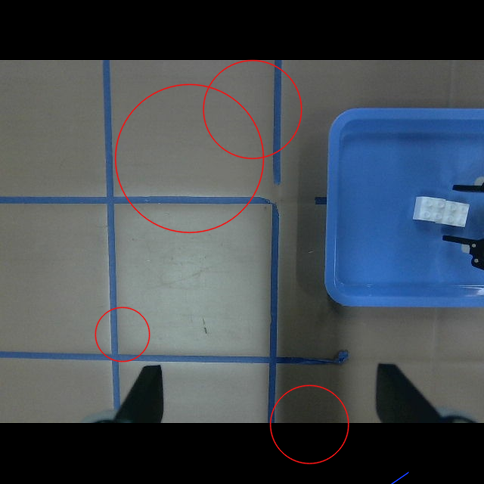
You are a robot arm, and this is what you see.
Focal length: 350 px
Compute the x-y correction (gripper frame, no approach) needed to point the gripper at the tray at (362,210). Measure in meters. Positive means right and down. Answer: (0.15, -0.06)
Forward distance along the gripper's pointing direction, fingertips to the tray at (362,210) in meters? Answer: 0.35
